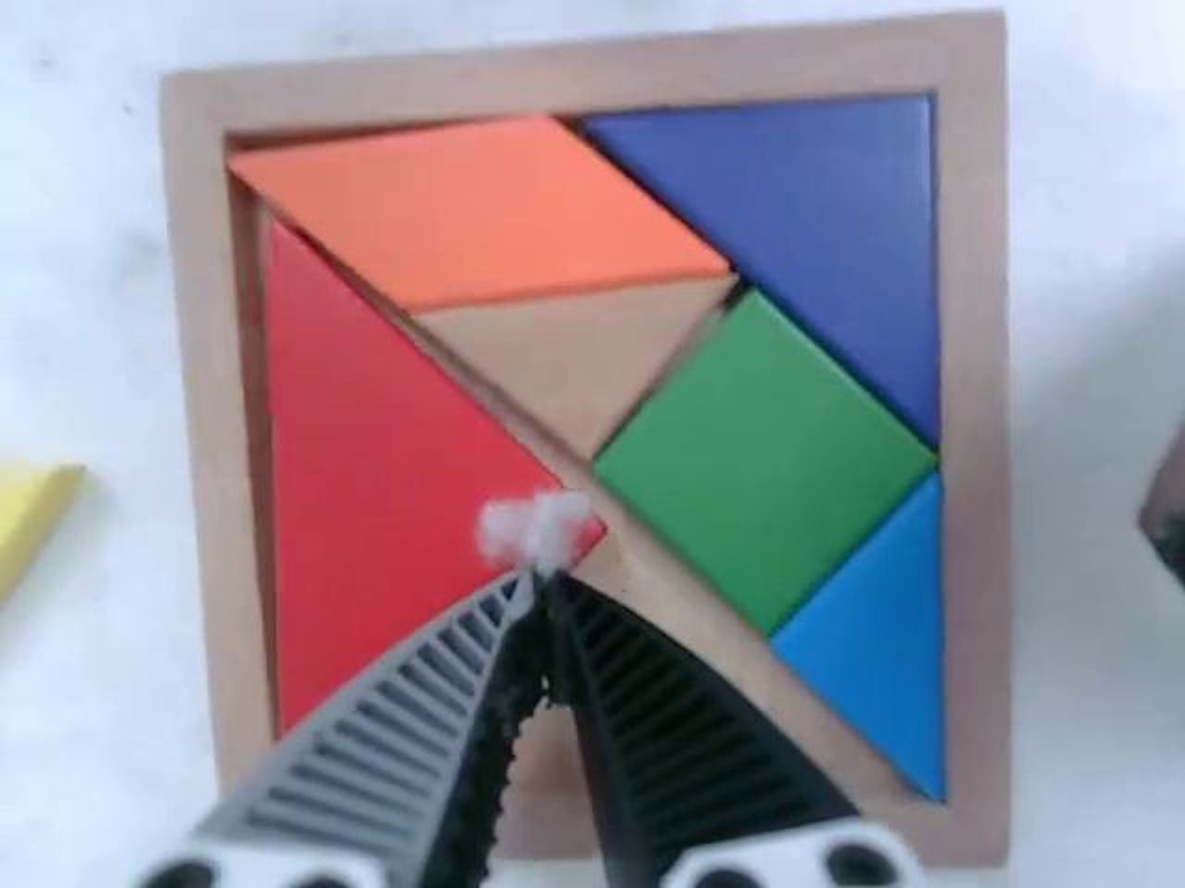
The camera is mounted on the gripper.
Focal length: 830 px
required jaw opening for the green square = 36 mm
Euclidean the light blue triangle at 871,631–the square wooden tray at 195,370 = 112 mm
